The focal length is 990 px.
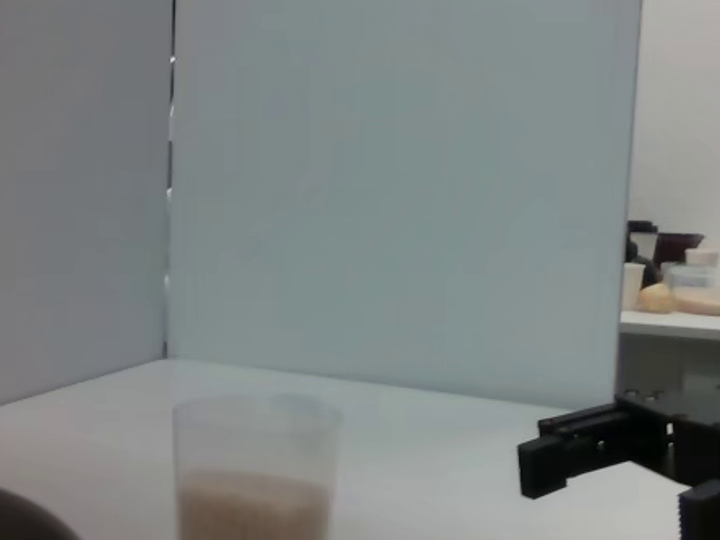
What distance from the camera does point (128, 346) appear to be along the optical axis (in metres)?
0.84

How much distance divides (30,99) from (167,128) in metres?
0.18

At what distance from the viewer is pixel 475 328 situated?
79.7 cm

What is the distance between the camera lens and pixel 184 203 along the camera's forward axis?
2.851 feet

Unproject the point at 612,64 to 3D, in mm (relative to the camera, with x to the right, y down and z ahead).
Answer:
(185, -152, 735)

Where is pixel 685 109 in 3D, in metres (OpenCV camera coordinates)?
(0.760, -0.378, 2.363)

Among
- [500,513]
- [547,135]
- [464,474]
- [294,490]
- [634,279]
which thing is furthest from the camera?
[634,279]

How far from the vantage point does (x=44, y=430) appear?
645mm

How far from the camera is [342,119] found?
31.89 inches

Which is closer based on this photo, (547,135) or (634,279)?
(547,135)

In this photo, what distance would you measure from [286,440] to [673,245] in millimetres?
1890

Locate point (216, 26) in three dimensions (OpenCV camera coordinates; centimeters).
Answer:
(-12.2, -20.8, 83.6)

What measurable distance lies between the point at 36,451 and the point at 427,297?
1.111 feet

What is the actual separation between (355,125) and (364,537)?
40.7 cm

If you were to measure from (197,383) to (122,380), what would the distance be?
0.200 ft

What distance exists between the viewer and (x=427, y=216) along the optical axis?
2.618ft

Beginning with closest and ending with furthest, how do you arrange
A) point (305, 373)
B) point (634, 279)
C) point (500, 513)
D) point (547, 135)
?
point (500, 513) < point (547, 135) < point (305, 373) < point (634, 279)

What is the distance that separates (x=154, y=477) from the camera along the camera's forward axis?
0.56m

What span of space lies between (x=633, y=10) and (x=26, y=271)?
47.8 cm

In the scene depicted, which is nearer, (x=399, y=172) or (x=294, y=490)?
(x=294, y=490)

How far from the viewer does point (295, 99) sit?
822mm

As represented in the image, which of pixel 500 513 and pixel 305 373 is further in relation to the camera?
pixel 305 373

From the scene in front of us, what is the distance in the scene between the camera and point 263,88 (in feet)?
2.72
